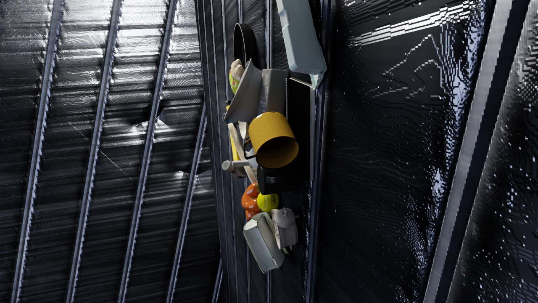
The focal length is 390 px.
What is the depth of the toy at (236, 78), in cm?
123.4
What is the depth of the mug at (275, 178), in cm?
95.1
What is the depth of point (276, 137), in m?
0.832
